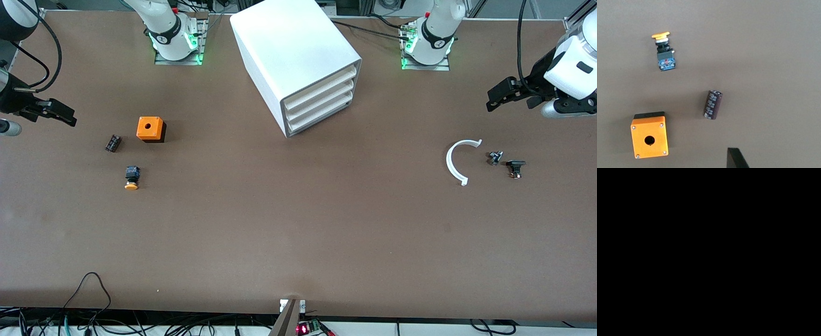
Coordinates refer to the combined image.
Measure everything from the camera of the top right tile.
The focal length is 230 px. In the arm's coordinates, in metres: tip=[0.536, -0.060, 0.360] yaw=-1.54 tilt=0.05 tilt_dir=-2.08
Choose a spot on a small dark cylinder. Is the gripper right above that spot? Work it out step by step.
Small dark cylinder: pixel (712, 104)
Going straight down, the gripper lands at: (663, 73)
Gap right in the picture ≈ 0.108 m
Gap up in the picture ≈ -0.069 m
Picture right, in the arm's axes = (cos(yaw), sin(yaw)) = (cos(-1.54), sin(-1.54)) = (0.031, -1.000)
Picture up, in the arm's axes = (-sin(yaw), cos(yaw)) = (1.000, 0.031)
Move = gap right · picture right + gap up · picture up = 0.108 · (0.031, -1.000) + (-0.069) · (1.000, 0.031) = (-0.066, -0.110) m
New position = tip + move = (0.536, -0.060) + (-0.066, -0.110) = (0.470, -0.170) m
Distance to move = √((-0.066)² + (-0.110)²) = 0.128 m
Lined up (within 0.02 m)? 0.128 ≥ 0.02, so no
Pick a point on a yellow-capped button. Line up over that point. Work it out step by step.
Yellow-capped button: pixel (663, 51)
Going straight down, the gripper lands at: (663, 73)
Gap right in the picture ≈ 0.003 m
Gap up in the picture ≈ 0.052 m
Picture right, in the arm's axes = (cos(yaw), sin(yaw)) = (cos(-1.54), sin(-1.54)) = (0.031, -1.000)
Picture up, in the arm's axes = (-sin(yaw), cos(yaw)) = (1.000, 0.031)
Move = gap right · picture right + gap up · picture up = 0.003 · (0.031, -1.000) + 0.052 · (1.000, 0.031) = (0.052, -0.001) m
New position = tip + move = (0.536, -0.060) + (0.052, -0.001) = (0.588, -0.061) m
Distance to move = √(0.052² + (-0.001)²) = 0.052 m
Lined up before moving (within 0.02 m)? 0.052 ≥ 0.02, so no
